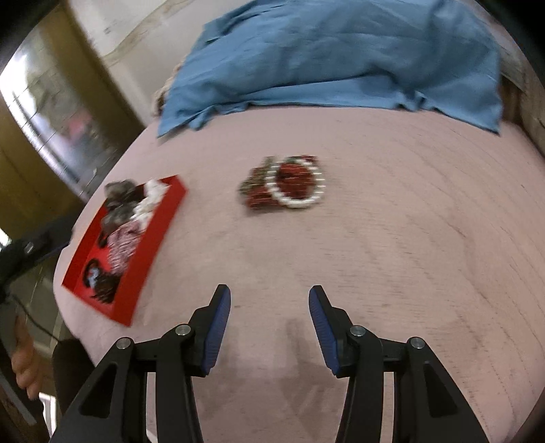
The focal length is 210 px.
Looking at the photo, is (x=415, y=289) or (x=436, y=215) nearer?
(x=415, y=289)

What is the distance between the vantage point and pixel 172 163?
1.358 ft

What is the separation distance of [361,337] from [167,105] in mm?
769

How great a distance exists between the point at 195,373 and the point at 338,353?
0.058 meters

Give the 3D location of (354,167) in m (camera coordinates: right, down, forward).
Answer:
(0.112, -0.087, 0.247)

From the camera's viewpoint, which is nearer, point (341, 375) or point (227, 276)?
point (341, 375)

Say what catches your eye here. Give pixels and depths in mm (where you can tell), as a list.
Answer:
- tray [160, 225]: 268 mm
- glass-paned door [58, 112]

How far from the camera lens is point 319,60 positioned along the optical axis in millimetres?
329

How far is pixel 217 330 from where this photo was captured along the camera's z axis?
0.289ft

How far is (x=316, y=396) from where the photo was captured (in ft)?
0.401

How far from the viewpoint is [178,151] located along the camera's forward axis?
44.2cm

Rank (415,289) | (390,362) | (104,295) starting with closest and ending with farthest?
1. (390,362)
2. (415,289)
3. (104,295)

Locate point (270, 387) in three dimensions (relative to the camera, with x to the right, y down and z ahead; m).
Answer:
(0.001, 0.124, 0.136)

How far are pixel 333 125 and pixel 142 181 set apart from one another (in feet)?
1.417

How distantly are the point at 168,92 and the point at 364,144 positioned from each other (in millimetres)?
663

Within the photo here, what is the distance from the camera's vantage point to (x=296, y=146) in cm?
30.7

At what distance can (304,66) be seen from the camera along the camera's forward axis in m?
0.352

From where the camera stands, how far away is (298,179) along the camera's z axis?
0.227m
